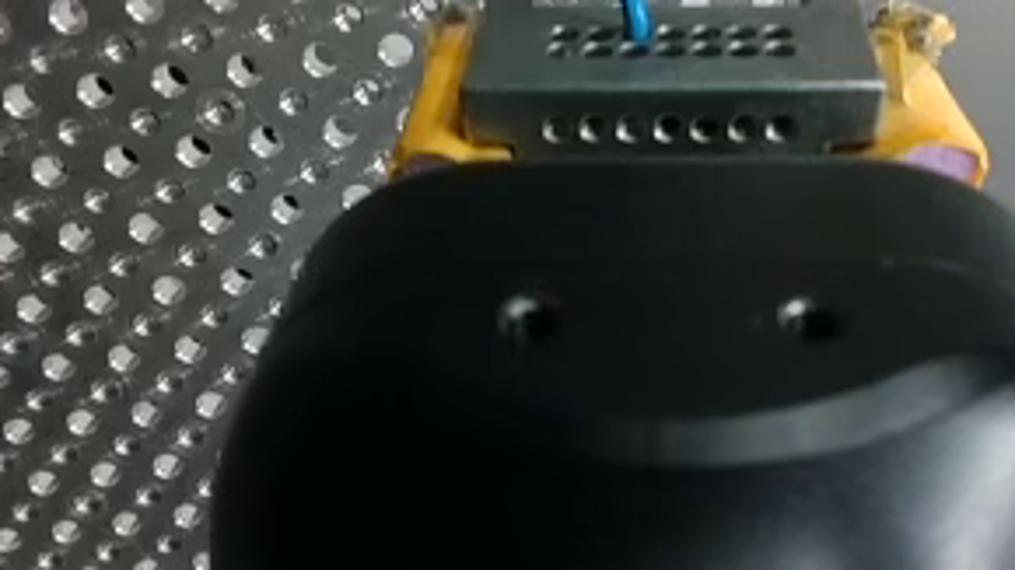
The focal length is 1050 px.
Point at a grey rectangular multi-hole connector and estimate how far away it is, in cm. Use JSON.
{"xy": [750, 78], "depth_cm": 12.2}
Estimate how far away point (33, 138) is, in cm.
28.5
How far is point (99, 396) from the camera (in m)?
0.323
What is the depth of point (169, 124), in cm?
28.6
